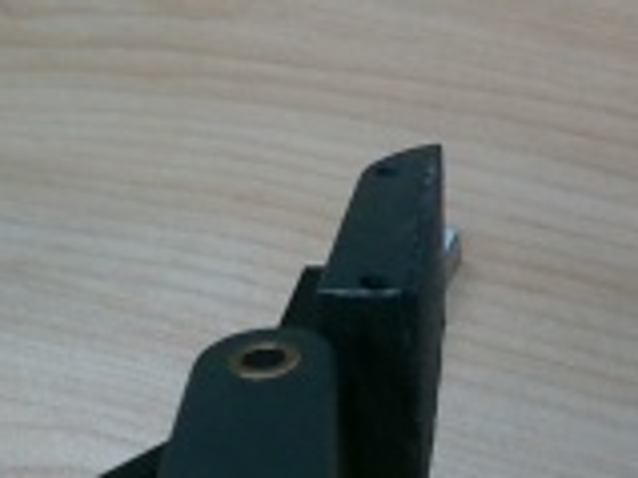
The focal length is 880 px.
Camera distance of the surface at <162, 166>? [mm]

~224 mm

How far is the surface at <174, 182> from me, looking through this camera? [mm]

~220 mm

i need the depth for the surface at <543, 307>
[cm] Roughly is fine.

~18 cm

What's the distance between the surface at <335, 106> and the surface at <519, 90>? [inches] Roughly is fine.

~2 in

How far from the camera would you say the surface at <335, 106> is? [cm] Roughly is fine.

~22 cm

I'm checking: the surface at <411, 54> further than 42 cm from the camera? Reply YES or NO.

NO

